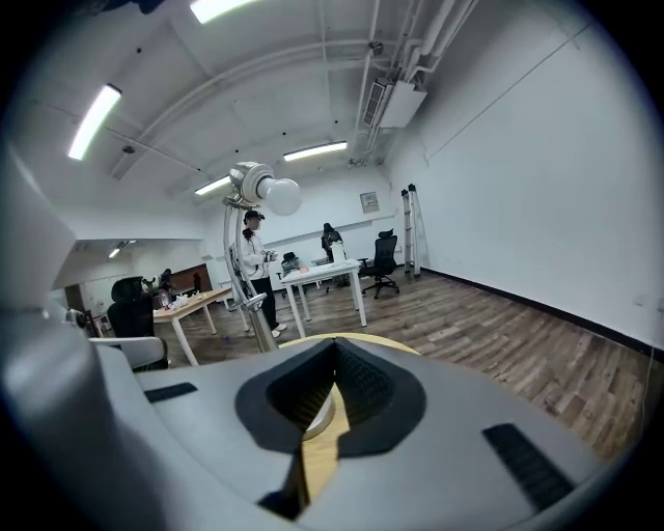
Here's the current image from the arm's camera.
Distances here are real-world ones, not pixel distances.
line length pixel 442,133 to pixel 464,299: 2.4 m.
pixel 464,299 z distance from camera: 1.7 m.
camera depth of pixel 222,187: 3.7 m.
